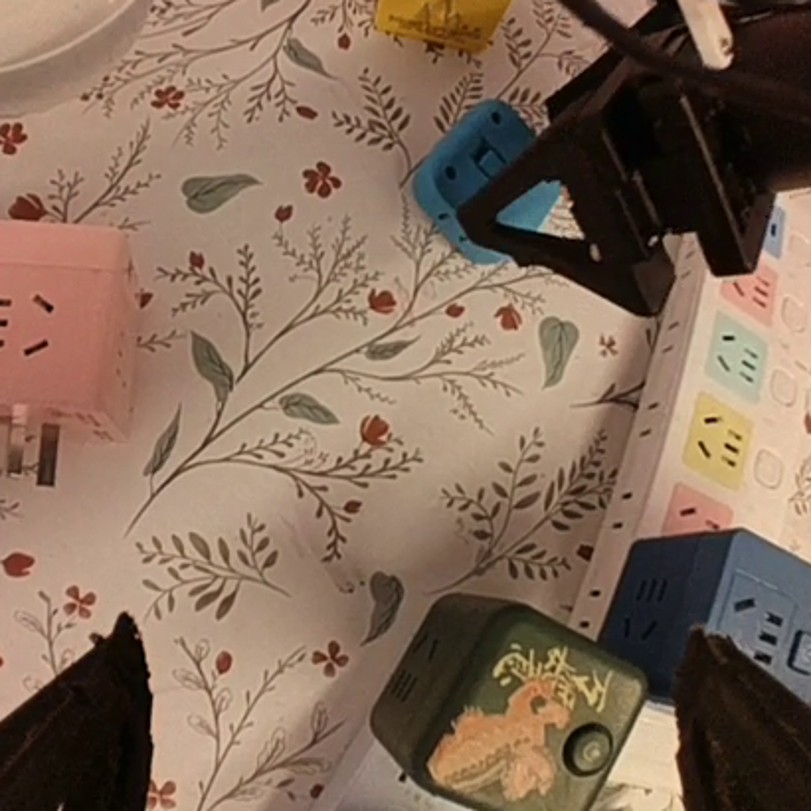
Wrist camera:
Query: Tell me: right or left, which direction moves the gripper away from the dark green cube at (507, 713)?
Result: left
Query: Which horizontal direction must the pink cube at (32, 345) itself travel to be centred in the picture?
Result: right
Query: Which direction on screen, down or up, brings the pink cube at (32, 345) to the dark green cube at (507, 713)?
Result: down
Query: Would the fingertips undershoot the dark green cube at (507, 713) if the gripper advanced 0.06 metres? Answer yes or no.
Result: no
